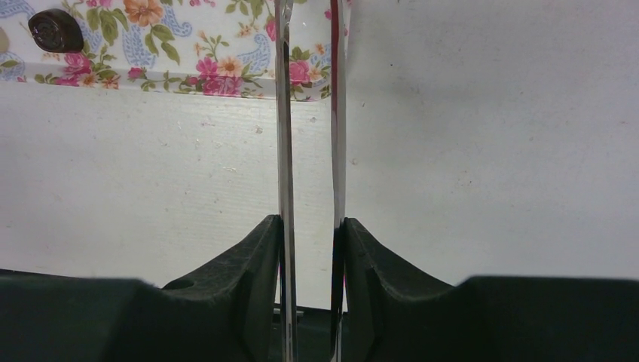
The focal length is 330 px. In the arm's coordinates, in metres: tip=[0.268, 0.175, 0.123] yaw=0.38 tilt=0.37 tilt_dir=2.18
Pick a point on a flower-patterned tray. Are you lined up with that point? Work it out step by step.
Flower-patterned tray: pixel (187, 47)
Going straight down, the gripper lands at: (325, 130)
Gap right in the image: about -0.097 m
Gap up in the image: about 0.060 m
Image right, in the arm's axes = (cos(yaw), sin(yaw)) = (cos(0.38), sin(0.38)) = (0.929, 0.371)
Image up, in the arm's axes = (-sin(yaw), cos(yaw)) = (-0.371, 0.929)
Move = gap right * image right + gap up * image up = -0.097 * (0.929, 0.371) + 0.060 * (-0.371, 0.929) = (-0.112, 0.020) m
Goal = tip + move = (0.268, 0.175) + (-0.112, 0.020) = (0.156, 0.195) m
Distance to move = sqrt((-0.112)^2 + 0.020^2) = 0.114 m
Lined up (within 0.02 m)? 0.114 >= 0.02, so no
